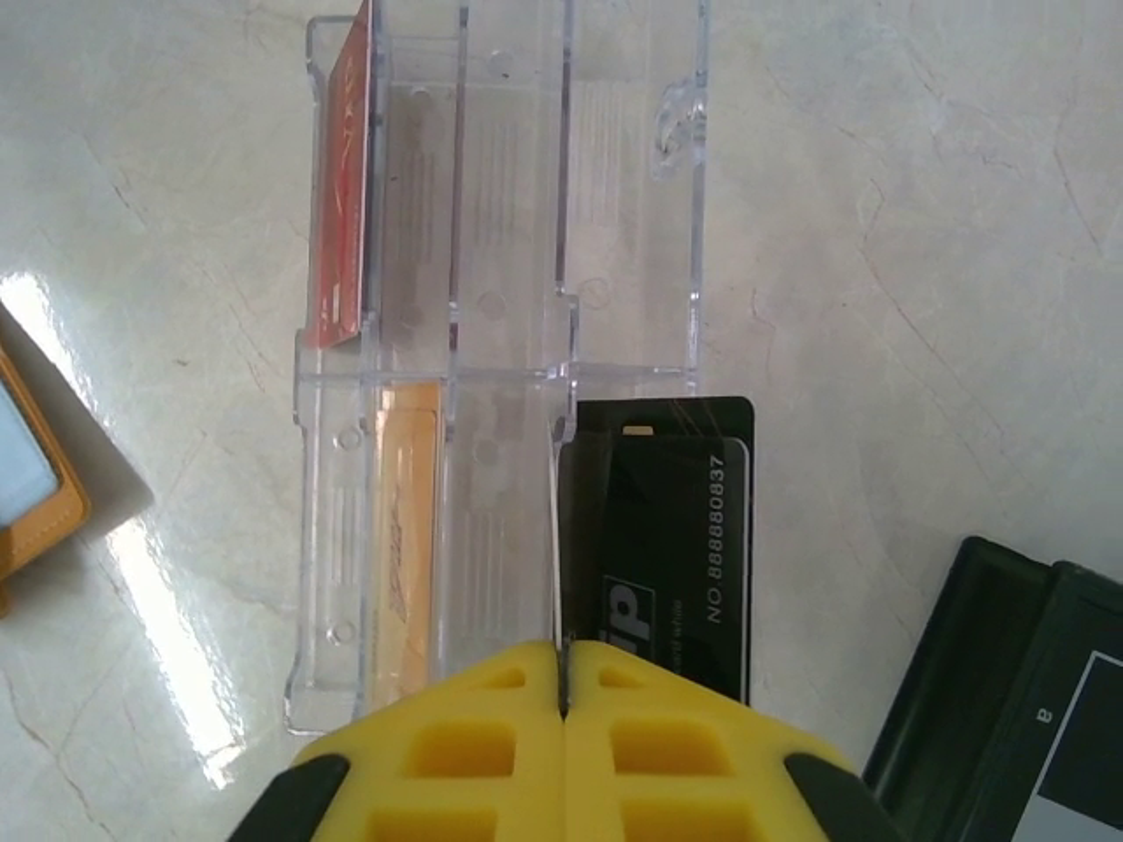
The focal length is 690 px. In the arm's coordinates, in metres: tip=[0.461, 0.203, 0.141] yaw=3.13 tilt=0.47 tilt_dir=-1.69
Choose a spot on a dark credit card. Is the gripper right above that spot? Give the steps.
Dark credit card: at (658, 544)
Spot straight below the gripper: (542, 536)
Gap right in the picture ≈ 0.017 m
Gap up in the picture ≈ 0.014 m
Picture right, in the arm's axes = (cos(yaw), sin(yaw)) = (cos(3.13), sin(3.13)) = (-1.000, 0.012)
Picture up, in the arm's axes = (-sin(yaw), cos(yaw)) = (-0.012, -1.000)
Move = gap right · picture right + gap up · picture up = 0.017 · (-1.000, 0.012) + 0.014 · (-0.012, -1.000) = (-0.017, -0.014) m
Goal = tip + move = (0.461, 0.203) + (-0.017, -0.014) = (0.444, 0.189) m
Length of the move = √((-0.017)² + (-0.014)²) = 0.022 m
Lined up (within 0.02 m)? 0.022 ≥ 0.02, so no
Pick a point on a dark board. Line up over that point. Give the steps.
Dark board: at (1016, 685)
Spot straight below the gripper: (542, 536)
Gap right in the picture ≈ 0.121 m
Gap up in the picture ≈ -0.035 m
Picture right, in the arm's axes = (cos(yaw), sin(yaw)) = (cos(3.13), sin(3.13)) = (-1.000, 0.012)
Picture up, in the arm's axes = (-sin(yaw), cos(yaw)) = (-0.012, -1.000)
Move = gap right · picture right + gap up · picture up = 0.121 · (-1.000, 0.012) + (-0.035) · (-0.012, -1.000) = (-0.121, 0.036) m
Goal = tip + move = (0.461, 0.203) + (-0.121, 0.036) = (0.340, 0.239) m
Length of the move = √((-0.121)² + 0.036²) = 0.126 m
Lined up before moving (within 0.02 m)? 0.126 ≥ 0.02, so no
